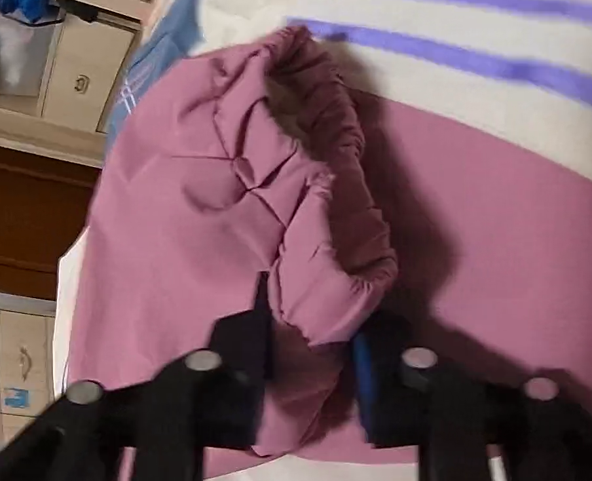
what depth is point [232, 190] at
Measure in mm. 111 millimeters
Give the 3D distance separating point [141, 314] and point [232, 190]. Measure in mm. 77 millimeters
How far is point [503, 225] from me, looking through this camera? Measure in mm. 82 millimeters
